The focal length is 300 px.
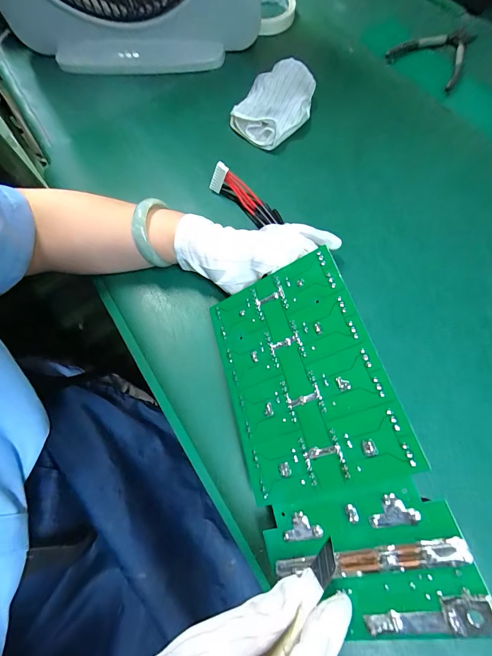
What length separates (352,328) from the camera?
0.231 m

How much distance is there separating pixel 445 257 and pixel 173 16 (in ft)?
1.581

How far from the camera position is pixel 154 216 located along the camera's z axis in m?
0.306

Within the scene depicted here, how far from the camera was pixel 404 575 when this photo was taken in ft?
0.600

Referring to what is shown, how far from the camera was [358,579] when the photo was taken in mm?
194

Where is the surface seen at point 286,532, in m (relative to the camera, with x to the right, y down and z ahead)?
(0.030, 0.151, 0.219)

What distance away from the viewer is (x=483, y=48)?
1.404 ft

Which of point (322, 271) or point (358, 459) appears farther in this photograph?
point (322, 271)

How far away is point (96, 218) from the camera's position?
30.8cm

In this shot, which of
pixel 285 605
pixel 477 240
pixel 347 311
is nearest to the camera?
pixel 285 605

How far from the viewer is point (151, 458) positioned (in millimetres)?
385

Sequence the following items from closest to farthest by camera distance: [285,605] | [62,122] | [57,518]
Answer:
[285,605] → [57,518] → [62,122]

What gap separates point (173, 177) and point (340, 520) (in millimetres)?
410

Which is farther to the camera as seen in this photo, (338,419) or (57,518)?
(57,518)

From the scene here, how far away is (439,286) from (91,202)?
0.389 metres

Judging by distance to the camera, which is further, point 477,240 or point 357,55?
point 357,55

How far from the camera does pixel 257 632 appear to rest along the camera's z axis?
16.7 centimetres

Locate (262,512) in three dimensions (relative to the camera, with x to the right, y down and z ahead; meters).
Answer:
(0.014, 0.163, 0.262)

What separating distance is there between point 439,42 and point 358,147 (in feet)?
0.839

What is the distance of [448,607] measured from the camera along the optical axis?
0.169 metres

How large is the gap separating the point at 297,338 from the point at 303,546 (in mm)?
154

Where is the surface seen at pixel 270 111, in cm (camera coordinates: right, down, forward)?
(3.1, -28.3, 38.7)

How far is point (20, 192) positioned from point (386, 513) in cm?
41.7
